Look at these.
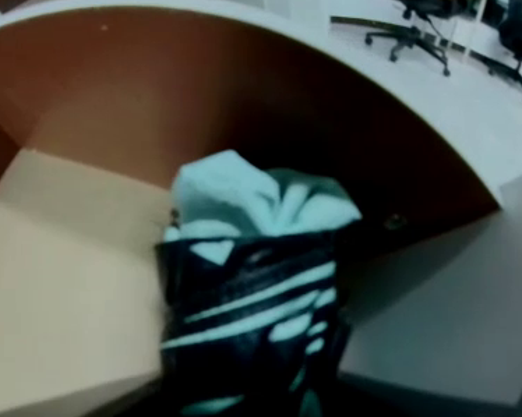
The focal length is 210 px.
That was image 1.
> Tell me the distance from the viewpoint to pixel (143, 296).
About 93 mm.
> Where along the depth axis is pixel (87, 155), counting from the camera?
108 mm or so.
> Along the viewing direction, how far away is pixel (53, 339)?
It's roughly 64 mm from the lens.
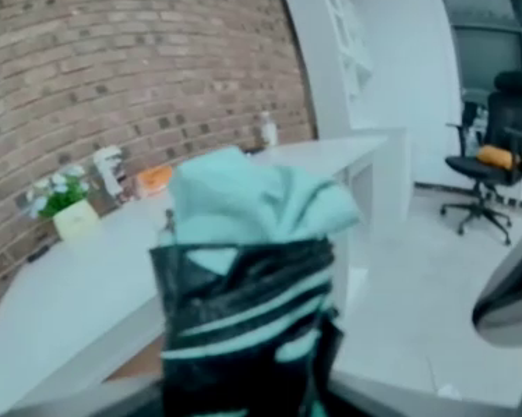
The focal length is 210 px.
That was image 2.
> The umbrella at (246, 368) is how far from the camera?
That's 57 mm.
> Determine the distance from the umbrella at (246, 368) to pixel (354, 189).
954 mm
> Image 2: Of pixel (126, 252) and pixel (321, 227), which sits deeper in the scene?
Pixel (126, 252), it's more distant.
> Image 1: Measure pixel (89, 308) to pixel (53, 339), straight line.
It's about 28 mm.
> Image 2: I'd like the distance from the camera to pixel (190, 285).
It's about 63 mm away.
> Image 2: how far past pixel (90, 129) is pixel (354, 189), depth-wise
I'd say 353 mm.
